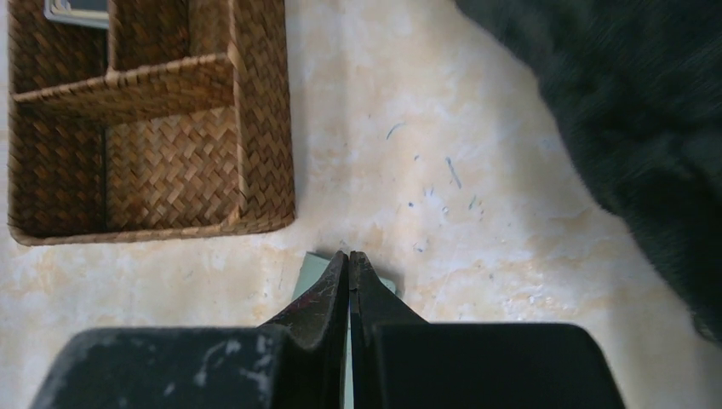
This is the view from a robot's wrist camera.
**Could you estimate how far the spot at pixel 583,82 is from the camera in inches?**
6.2

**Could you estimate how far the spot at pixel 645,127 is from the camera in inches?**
5.8

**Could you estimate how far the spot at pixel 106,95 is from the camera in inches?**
10.7

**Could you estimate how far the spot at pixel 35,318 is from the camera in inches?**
13.8

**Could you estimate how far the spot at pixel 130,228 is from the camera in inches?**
12.9

